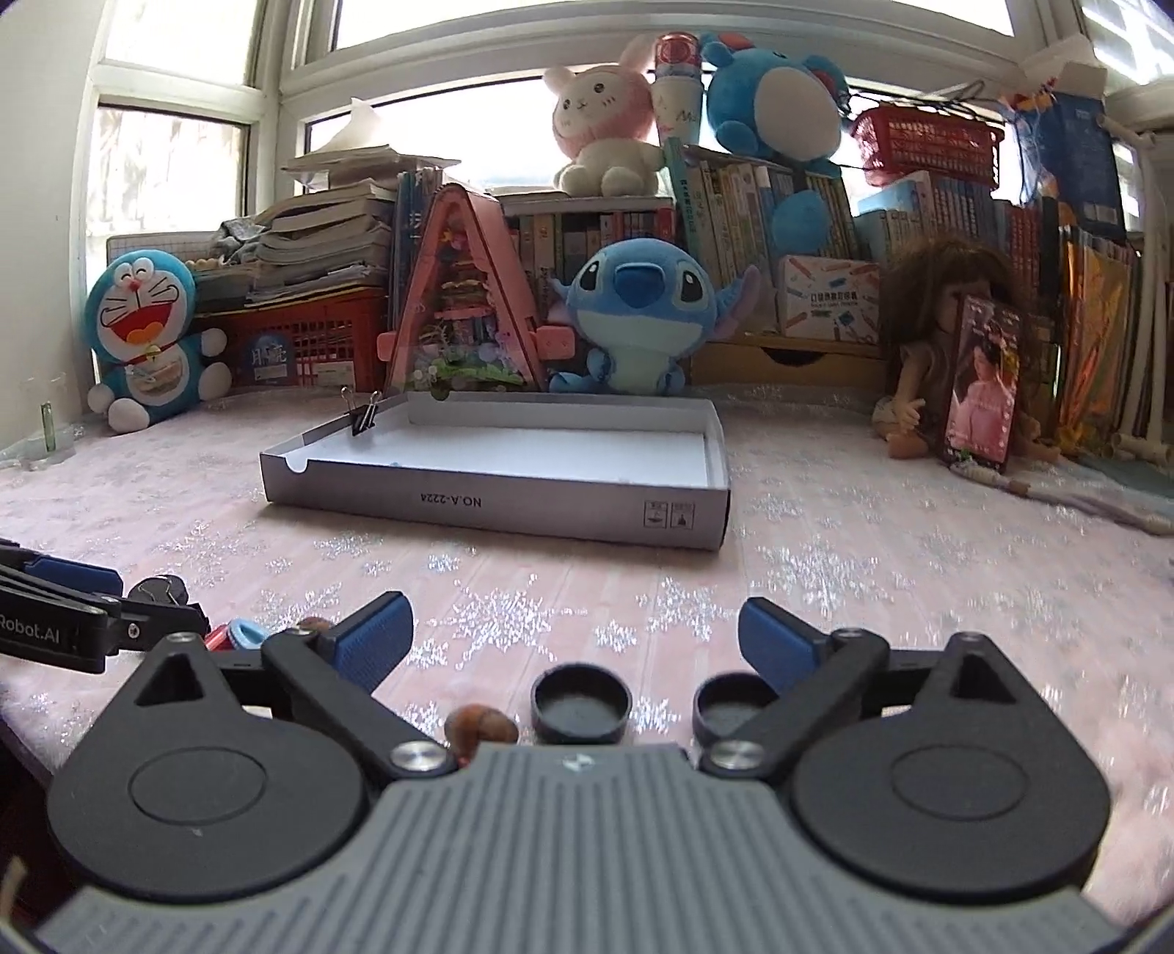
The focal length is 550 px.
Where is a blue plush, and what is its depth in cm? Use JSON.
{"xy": [642, 299], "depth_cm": 49.1}
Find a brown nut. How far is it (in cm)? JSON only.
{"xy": [475, 723], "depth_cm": 15.1}
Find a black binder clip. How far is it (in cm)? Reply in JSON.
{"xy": [360, 415], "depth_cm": 44.7}
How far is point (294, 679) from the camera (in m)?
0.07
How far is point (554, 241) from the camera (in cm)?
63.5
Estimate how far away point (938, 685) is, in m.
0.07
